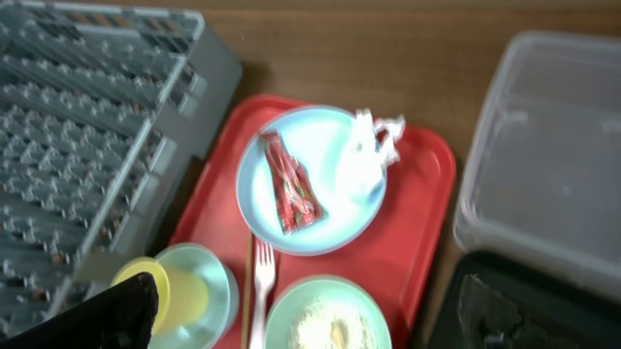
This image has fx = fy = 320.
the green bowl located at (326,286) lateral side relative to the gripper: right
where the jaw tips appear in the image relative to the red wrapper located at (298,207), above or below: below
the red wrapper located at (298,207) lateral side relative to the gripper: left
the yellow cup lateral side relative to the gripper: left
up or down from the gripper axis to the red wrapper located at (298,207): down
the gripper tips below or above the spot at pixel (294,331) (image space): above
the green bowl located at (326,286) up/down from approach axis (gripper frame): down by 15.8 cm
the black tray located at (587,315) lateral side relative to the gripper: right
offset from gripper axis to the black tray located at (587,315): right by 24.9 cm and down by 16.0 cm
